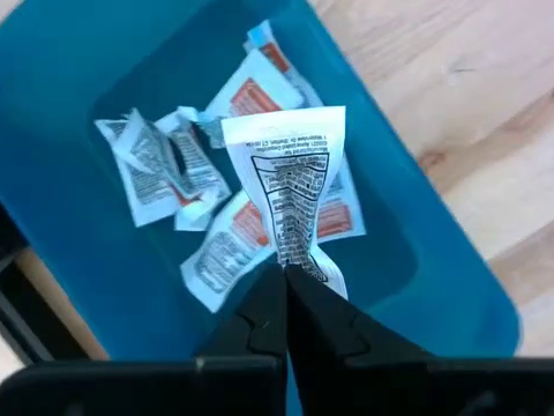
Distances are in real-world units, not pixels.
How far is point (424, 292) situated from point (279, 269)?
107mm

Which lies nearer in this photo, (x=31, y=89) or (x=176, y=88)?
(x=31, y=89)

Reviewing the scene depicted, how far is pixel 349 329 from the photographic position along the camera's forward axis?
0.223 ft

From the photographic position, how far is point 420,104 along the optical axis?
171 mm

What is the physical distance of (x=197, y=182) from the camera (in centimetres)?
17.6

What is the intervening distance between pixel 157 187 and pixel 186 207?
0.67 inches

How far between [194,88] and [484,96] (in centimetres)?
12.9

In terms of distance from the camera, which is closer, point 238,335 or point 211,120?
point 238,335

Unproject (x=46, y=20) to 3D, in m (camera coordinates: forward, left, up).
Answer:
(0.127, 0.083, 0.067)

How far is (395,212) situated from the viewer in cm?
17.6

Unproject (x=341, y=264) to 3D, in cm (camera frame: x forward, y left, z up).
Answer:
(18.1, -3.0, -2.7)

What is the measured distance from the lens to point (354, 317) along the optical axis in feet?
0.242

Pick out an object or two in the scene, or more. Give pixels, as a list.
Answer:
- blue bin (451, 277)

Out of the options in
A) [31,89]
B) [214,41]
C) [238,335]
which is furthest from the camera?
[214,41]

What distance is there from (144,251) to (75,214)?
0.121ft

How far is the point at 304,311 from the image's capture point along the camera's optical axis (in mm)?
80

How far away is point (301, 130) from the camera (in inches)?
3.99

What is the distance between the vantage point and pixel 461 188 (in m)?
0.174
